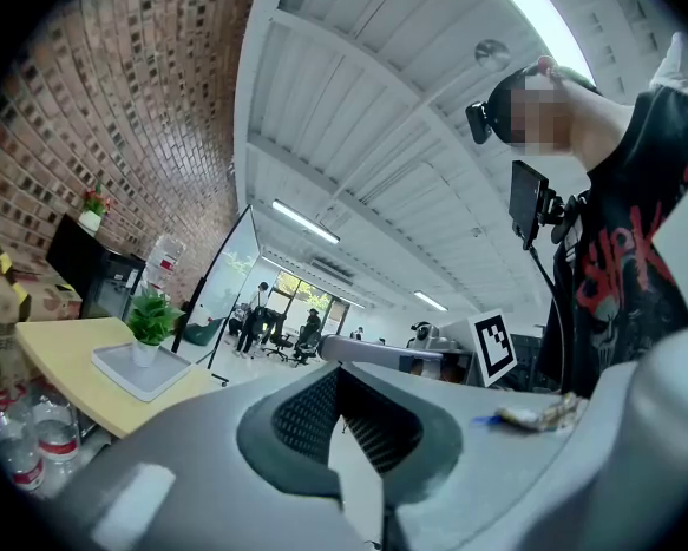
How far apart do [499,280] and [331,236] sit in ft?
10.222

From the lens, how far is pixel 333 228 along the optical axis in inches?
129.94

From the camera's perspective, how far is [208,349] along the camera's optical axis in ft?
8.017

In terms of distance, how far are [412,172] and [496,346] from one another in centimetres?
204.3

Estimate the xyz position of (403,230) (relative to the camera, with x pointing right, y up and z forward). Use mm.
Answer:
(916, 703, 2629)

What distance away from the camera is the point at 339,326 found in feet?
15.284

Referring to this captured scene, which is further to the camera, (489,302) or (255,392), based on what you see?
(489,302)

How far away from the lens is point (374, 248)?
339.4 cm

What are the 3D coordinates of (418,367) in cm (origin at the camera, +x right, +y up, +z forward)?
(6.6, -8.4, 14.2)

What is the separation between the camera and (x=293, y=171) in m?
2.067

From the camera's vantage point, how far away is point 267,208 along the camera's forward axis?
3.470m

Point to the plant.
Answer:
(152, 317)

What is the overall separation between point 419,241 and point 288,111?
8.257 ft

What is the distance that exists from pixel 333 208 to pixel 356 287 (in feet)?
8.223

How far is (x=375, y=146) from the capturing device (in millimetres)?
1585

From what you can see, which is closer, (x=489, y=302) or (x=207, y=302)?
(x=207, y=302)

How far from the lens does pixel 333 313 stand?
4.627 m

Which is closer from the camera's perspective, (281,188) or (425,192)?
(425,192)
